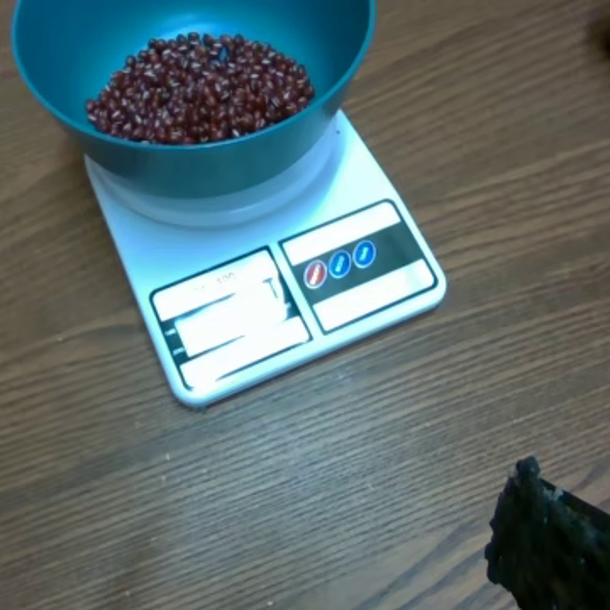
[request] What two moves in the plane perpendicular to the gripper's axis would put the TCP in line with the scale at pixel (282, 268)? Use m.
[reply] right by 0.019; down by 0.037
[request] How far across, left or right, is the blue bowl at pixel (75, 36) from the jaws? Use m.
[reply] left by 0.090
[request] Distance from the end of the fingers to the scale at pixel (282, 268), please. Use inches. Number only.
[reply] 7.9
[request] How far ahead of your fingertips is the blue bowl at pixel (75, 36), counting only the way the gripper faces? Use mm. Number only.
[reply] 251
